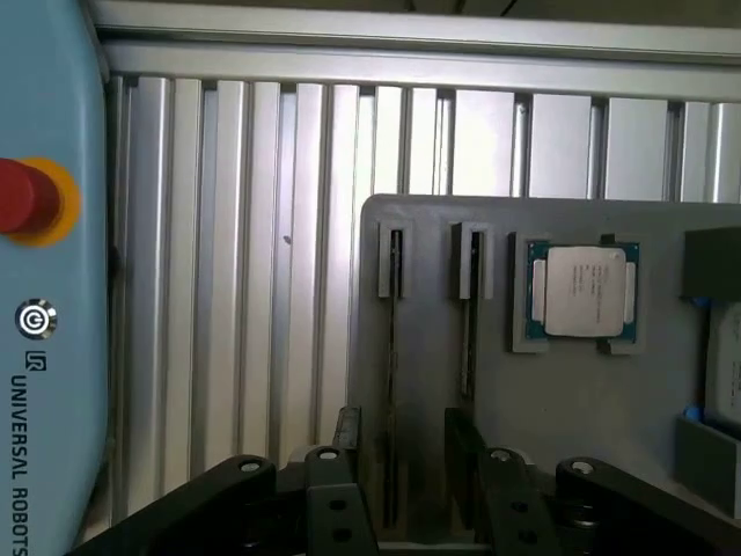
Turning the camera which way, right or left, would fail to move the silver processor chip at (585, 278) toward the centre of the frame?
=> left
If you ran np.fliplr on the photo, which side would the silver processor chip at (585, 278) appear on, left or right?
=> left
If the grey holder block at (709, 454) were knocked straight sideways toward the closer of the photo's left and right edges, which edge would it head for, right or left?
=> right
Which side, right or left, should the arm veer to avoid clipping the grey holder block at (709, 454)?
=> left
